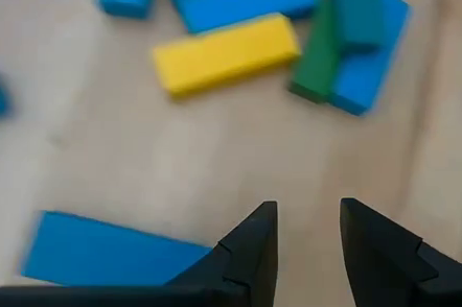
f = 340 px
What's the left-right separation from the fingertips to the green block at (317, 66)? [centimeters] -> 1.3cm right
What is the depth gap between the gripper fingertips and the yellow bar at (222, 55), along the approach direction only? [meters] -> 0.090m
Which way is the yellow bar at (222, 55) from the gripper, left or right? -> left
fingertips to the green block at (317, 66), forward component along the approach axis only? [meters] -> 0.097m
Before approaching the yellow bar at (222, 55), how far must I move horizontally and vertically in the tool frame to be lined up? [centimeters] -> 3.8cm left; 4.7cm up
